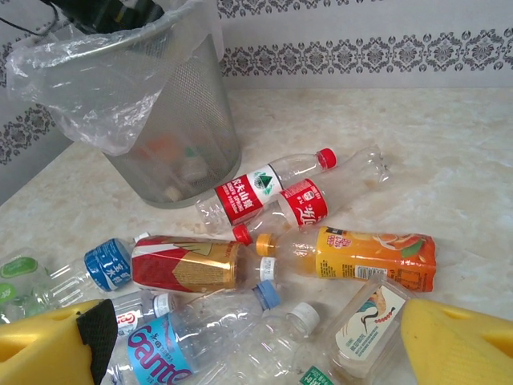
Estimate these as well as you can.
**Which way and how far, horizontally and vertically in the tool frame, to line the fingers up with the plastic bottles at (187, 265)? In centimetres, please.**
8.2 cm to the left / 16.7 cm down

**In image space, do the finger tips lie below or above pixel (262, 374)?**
above

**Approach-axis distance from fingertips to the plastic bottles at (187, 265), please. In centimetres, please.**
around 23.6 cm

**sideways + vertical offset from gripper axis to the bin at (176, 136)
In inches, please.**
4.4 in to the left / 1.9 in down

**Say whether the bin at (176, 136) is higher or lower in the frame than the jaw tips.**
higher

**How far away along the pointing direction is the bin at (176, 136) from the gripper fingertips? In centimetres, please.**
around 37.3 cm

